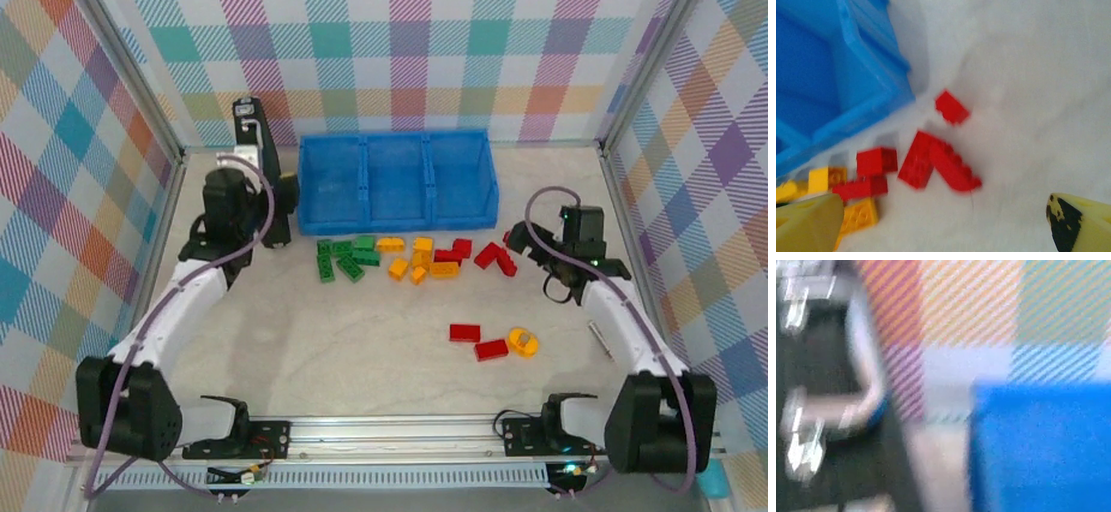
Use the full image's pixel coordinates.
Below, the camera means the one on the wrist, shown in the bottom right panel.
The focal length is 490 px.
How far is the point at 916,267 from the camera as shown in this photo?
42.9 cm

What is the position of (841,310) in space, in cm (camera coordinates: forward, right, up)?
(25.1, -5.0, 3.7)

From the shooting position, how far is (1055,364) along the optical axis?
1.611 ft

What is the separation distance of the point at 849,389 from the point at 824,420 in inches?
1.10

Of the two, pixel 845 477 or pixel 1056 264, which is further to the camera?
pixel 1056 264

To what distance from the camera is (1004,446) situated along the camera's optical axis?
15.61 inches

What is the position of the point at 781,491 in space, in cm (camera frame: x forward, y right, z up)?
(16.3, -5.5, -3.6)

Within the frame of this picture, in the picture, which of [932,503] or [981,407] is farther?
[932,503]

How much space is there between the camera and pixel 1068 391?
36.7 centimetres

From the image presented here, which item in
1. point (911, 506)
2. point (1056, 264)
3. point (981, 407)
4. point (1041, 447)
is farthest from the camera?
point (1056, 264)

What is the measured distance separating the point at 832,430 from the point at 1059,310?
0.324 m

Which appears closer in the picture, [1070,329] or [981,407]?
[981,407]

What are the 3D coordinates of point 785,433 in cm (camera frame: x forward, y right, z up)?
(18.0, -5.8, -1.8)

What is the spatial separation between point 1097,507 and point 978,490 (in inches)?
4.48

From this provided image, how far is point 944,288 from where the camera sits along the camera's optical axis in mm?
441

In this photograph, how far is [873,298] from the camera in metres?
0.446

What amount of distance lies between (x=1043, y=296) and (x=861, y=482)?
1.062 ft

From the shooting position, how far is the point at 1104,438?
396 millimetres

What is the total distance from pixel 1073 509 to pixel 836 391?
28.3 cm

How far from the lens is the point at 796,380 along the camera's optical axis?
20.9 cm

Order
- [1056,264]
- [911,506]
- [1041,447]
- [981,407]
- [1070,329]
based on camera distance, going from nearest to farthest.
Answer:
[911,506] → [981,407] → [1041,447] → [1056,264] → [1070,329]

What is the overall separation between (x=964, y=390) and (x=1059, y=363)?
99mm

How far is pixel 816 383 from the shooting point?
0.207 metres
